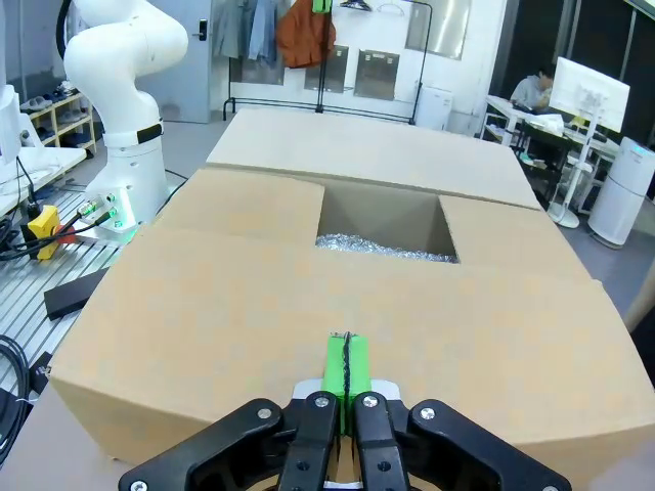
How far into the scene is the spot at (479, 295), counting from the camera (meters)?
approximately 0.199 meters
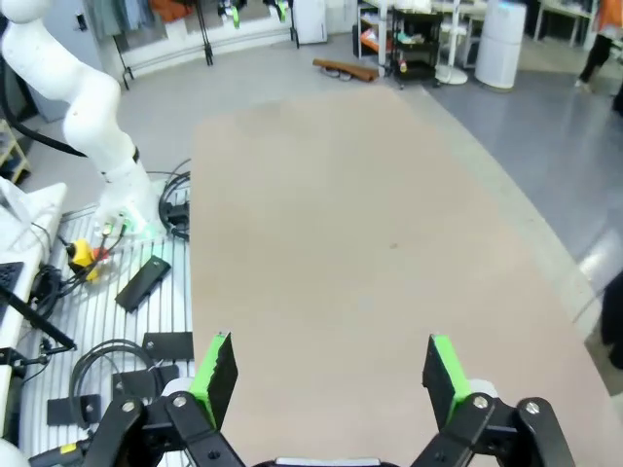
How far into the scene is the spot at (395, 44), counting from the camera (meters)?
approximately 2.606 meters
